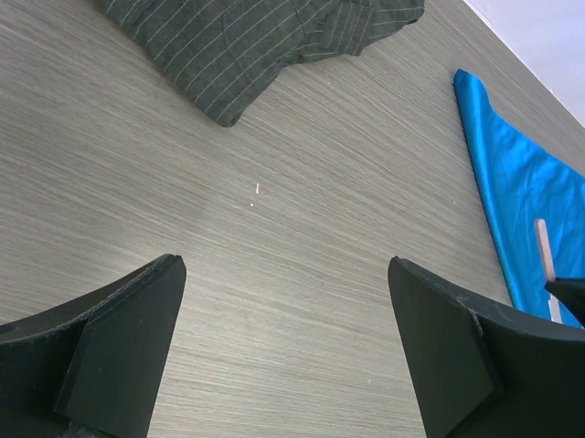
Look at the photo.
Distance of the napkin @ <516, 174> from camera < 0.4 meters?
no
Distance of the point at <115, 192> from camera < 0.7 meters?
yes
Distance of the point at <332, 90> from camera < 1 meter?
yes
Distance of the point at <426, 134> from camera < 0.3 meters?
no
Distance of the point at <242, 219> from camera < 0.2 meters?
no
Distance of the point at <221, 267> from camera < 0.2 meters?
no
